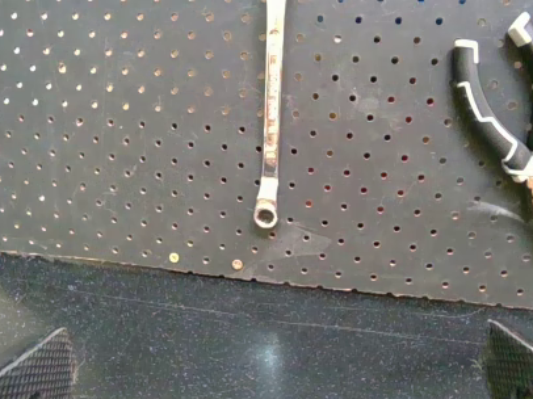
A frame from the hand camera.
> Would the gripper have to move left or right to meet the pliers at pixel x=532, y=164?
Right.
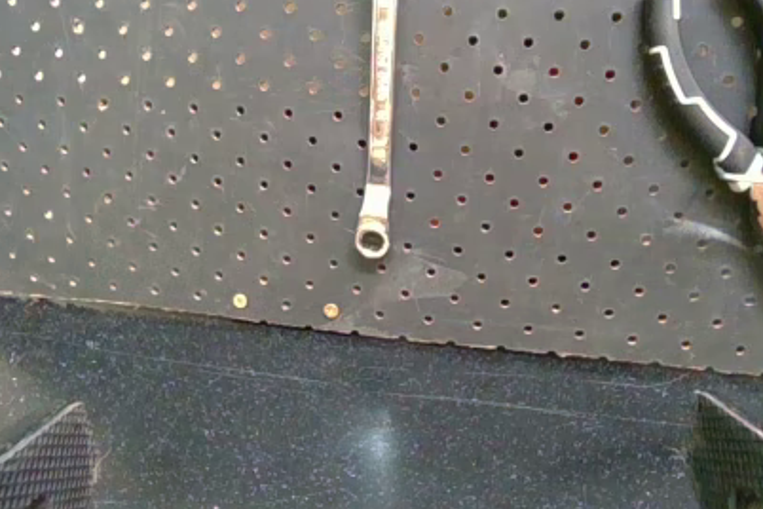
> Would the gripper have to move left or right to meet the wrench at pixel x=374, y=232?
Left.
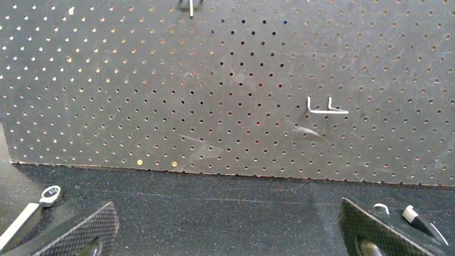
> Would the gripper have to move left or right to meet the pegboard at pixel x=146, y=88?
Left.
